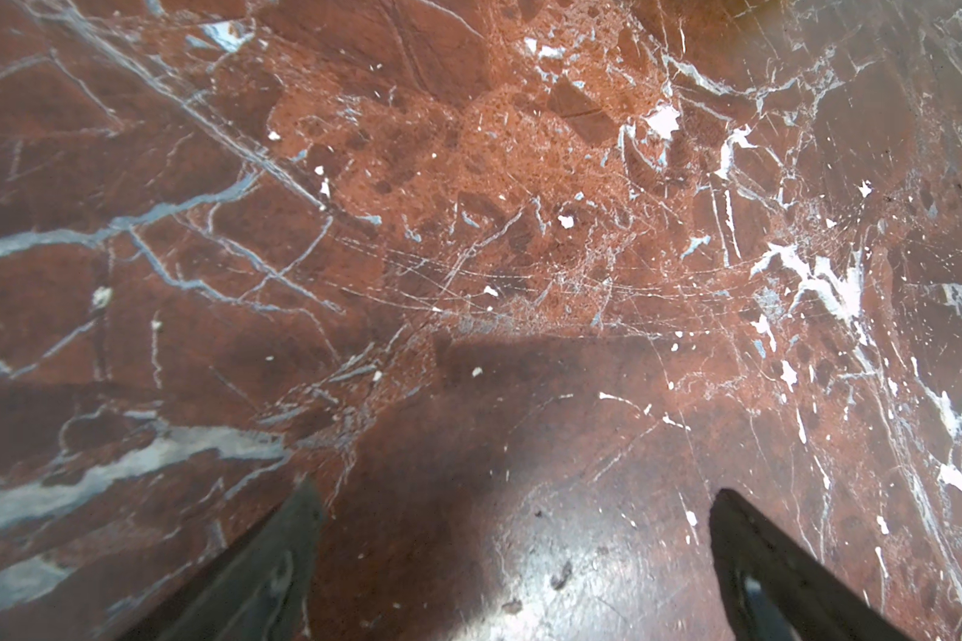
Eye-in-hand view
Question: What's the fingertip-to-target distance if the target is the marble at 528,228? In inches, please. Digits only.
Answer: 3.5

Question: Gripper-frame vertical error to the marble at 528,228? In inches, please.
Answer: 1.4 up

